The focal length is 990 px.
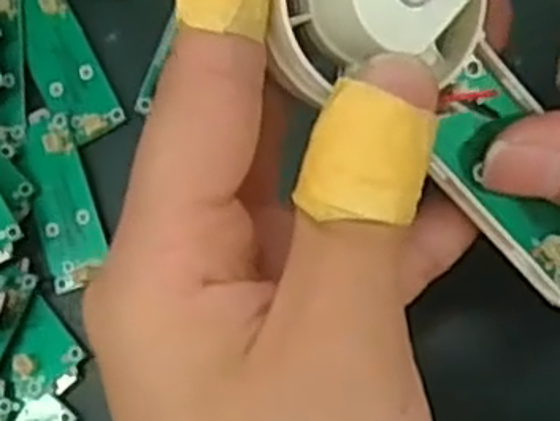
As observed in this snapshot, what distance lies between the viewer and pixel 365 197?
160mm

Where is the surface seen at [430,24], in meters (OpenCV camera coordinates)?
(0.024, -0.029, 0.159)

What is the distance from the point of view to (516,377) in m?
0.257

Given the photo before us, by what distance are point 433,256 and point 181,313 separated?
6.2cm

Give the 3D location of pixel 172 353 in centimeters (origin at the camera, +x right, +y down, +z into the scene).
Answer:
(-1.7, 2.3, 15.7)

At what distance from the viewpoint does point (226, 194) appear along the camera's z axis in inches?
6.36

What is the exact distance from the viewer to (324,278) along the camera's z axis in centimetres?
15.8

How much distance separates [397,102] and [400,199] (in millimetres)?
16

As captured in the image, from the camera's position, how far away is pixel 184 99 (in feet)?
0.515

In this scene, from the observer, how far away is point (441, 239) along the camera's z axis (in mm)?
197

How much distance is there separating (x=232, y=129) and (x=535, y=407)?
0.135 m

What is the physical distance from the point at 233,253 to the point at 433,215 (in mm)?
48

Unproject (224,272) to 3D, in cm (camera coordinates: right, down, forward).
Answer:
(-0.9, 1.0, 16.3)

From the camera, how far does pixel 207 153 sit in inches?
6.24

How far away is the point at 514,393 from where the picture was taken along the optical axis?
0.256 metres

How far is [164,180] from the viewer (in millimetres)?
158
